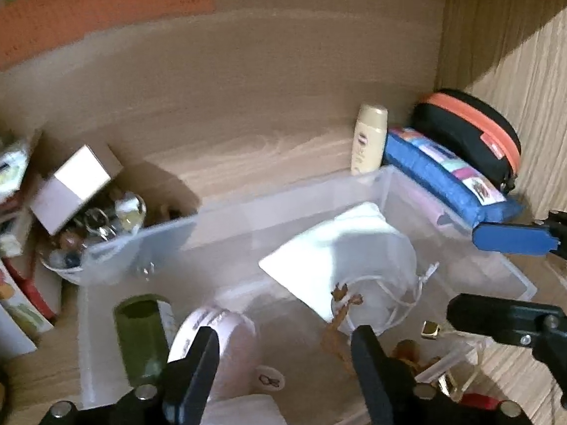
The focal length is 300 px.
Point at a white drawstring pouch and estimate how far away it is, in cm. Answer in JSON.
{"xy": [354, 250], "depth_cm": 20.2}
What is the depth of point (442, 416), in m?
0.06
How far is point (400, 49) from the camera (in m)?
0.31
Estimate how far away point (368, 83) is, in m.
0.33
